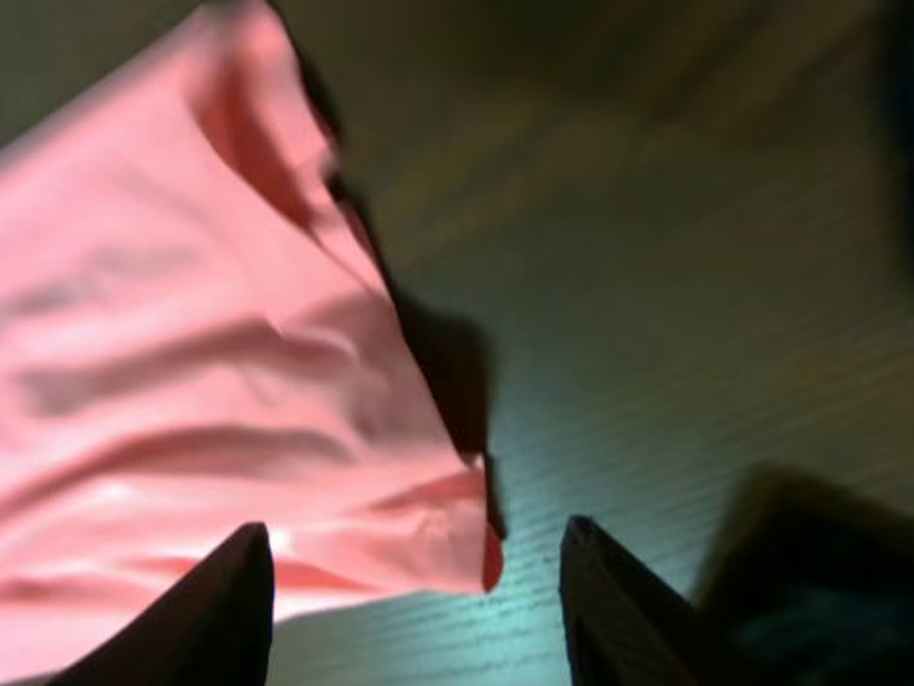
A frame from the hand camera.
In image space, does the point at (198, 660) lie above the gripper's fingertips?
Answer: no
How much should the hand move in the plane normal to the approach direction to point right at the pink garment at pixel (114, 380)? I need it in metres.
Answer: left by 0.122 and down by 0.048
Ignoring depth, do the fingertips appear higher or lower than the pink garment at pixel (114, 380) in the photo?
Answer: lower
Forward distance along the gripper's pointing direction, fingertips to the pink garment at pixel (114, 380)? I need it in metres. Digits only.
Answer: 0.150
